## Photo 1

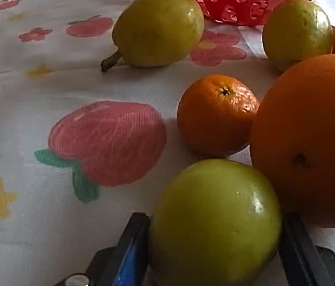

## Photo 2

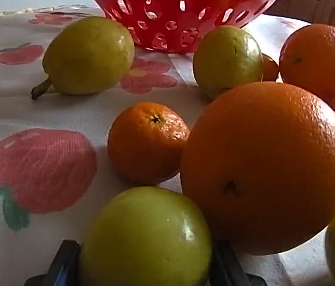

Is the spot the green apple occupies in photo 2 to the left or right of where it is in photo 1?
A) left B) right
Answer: A)
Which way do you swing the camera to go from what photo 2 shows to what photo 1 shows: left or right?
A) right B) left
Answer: B)
